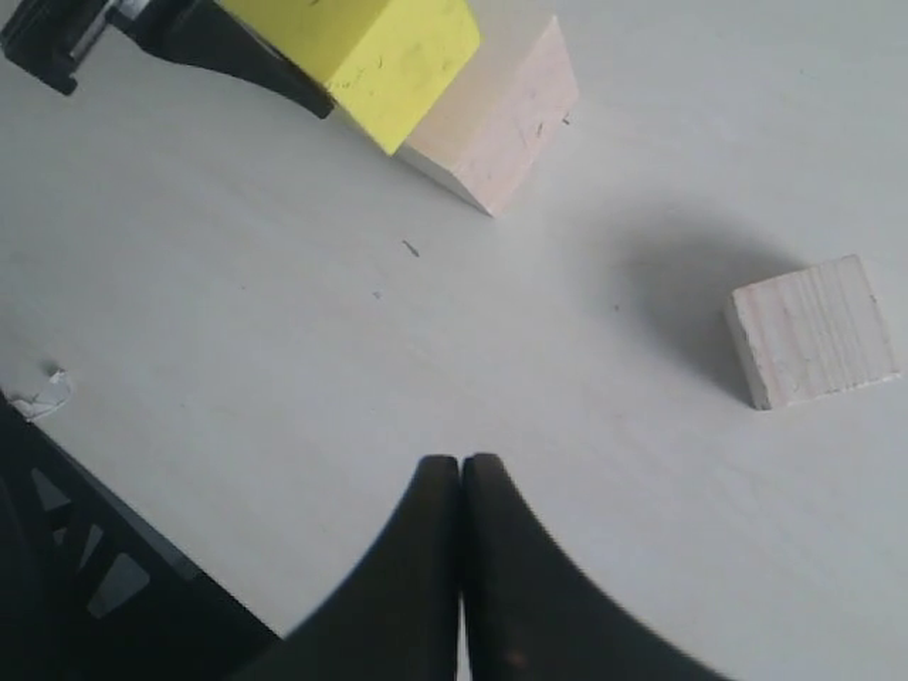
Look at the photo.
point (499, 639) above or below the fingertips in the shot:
below
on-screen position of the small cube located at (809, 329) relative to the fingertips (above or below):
above
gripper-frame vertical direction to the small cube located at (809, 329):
down
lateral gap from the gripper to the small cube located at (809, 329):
14 cm to the right
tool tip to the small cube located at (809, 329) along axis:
16 cm
